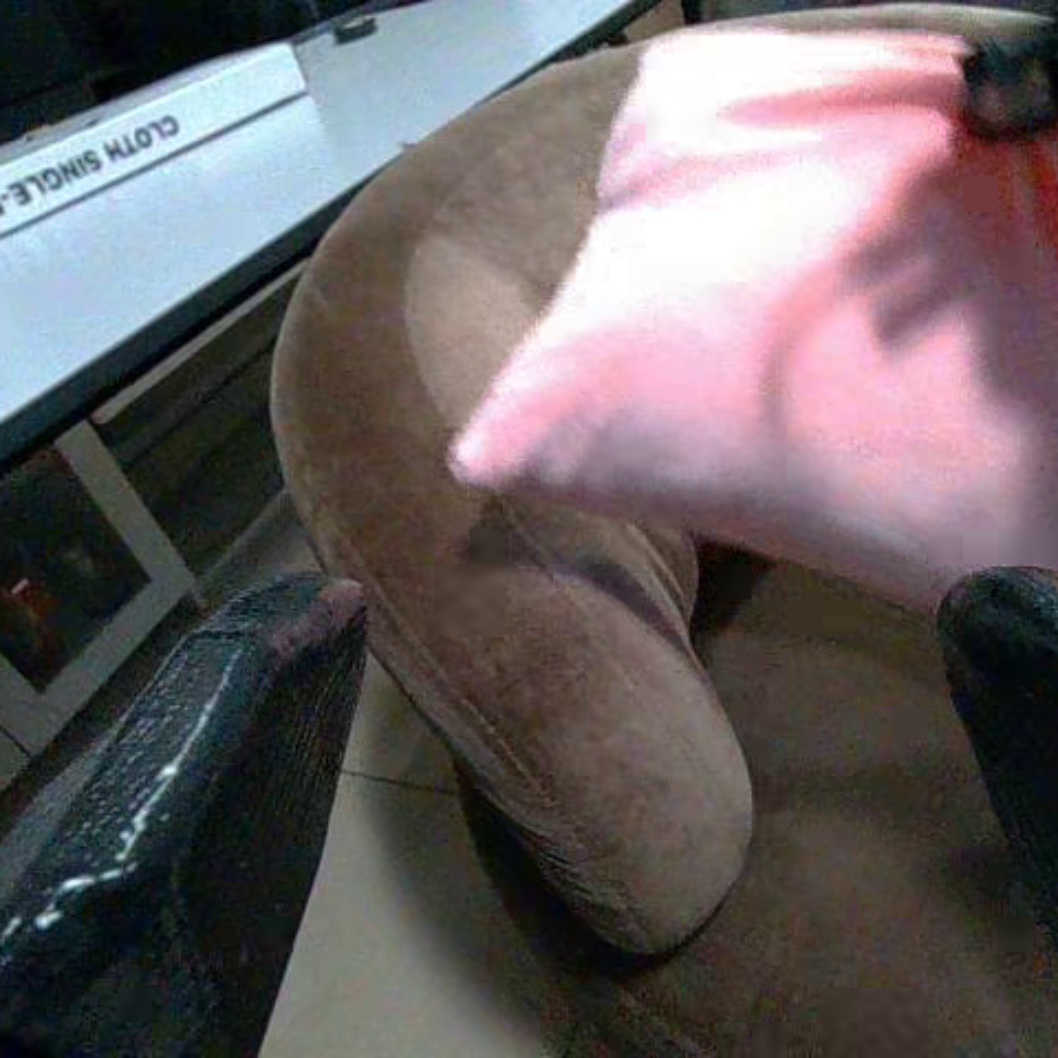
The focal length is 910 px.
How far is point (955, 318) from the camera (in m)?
0.327
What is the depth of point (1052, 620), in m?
0.081
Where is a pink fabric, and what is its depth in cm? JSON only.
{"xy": [880, 347], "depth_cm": 33.3}
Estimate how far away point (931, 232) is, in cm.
33.2
